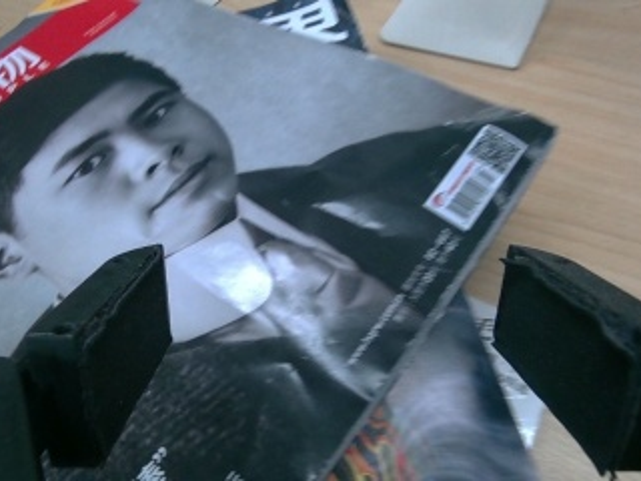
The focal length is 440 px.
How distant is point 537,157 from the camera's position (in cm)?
14.0

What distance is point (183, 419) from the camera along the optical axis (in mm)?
109

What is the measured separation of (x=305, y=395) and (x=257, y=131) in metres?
0.094

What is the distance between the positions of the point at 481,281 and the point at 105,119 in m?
0.169

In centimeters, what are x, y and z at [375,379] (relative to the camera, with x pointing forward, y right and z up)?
(11.0, 1.4, -3.5)

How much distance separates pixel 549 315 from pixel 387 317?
44mm

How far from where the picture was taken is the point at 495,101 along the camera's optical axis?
234 mm

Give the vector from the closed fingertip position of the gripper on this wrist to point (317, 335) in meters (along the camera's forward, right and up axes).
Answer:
(0.004, -0.003, -0.017)

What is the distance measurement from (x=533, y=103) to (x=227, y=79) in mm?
158

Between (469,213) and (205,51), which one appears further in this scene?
(205,51)

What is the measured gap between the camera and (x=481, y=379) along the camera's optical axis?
112 millimetres

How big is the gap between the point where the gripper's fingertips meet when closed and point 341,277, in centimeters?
1.3

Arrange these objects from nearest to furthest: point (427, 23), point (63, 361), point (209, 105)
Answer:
1. point (63, 361)
2. point (209, 105)
3. point (427, 23)

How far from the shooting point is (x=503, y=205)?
0.133m

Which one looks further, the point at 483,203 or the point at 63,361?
the point at 483,203

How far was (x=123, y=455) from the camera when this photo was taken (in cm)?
10.6

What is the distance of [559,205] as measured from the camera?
7.81 inches

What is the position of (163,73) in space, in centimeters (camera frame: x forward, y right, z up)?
(18.4, -6.8, 7.3)

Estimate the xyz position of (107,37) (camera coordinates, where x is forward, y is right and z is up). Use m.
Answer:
(0.208, -0.106, 0.101)

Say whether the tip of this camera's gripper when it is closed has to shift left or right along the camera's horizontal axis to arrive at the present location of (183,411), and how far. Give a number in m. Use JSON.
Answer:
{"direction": "left", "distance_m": 0.037}

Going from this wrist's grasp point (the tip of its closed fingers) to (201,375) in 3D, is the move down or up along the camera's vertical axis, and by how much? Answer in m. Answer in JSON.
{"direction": "down", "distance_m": 0.028}

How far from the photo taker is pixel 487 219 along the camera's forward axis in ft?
0.429

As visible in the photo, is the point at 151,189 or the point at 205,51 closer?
the point at 151,189

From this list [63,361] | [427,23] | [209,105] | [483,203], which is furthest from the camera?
[427,23]

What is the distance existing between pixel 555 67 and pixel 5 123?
0.905 feet

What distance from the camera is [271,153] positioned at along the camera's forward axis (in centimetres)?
15.0
